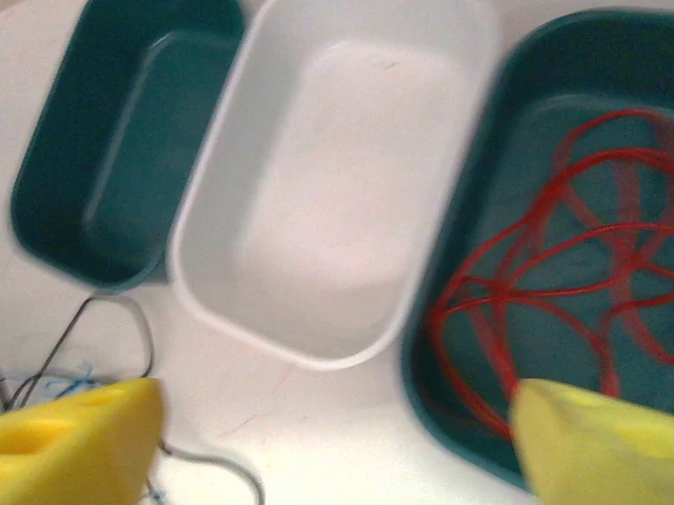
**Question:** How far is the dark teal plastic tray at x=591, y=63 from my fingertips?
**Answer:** Approximately 25.7 centimeters.

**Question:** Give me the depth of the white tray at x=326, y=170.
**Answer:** Approximately 31.8 centimeters.

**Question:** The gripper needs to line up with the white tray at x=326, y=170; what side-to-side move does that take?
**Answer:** 1.0 centimeters to the left.

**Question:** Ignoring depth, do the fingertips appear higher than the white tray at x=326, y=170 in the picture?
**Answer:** No.

